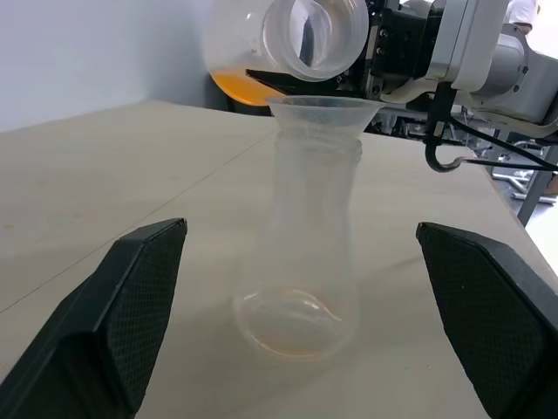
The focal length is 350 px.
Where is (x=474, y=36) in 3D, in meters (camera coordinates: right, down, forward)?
(0.101, -0.091, 0.176)

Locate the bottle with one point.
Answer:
(305, 253)

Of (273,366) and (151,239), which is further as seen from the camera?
(273,366)

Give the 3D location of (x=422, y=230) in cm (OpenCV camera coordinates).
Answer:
(4.3, 0.6, 10.3)

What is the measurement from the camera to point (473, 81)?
191mm

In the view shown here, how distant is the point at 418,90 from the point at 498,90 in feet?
0.261

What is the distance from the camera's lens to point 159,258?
8.0 cm

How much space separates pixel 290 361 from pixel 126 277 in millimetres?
178

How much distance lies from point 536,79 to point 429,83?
0.348 feet

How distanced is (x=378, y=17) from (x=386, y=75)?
1.22 inches

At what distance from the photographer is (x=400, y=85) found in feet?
0.688

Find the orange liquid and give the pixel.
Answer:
(240, 85)

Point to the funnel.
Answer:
(322,113)

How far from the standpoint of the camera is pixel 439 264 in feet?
0.294

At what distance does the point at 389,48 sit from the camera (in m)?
0.191

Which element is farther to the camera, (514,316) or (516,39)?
(516,39)

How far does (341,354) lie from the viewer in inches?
8.88

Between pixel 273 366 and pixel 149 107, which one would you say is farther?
pixel 149 107

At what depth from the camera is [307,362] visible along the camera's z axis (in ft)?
0.718

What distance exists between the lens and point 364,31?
18.0 centimetres
